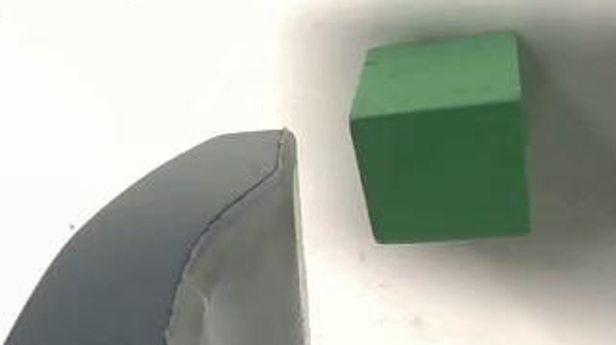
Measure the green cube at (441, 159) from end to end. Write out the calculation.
Real span ≈ 5.4 cm
Endpoints: (433, 39), (447, 241)
Span in the image = √((447 − 433)² + (241 − 39)²) = 202 px
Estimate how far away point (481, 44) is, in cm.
19.3
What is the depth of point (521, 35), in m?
0.196
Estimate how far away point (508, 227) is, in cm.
18.6
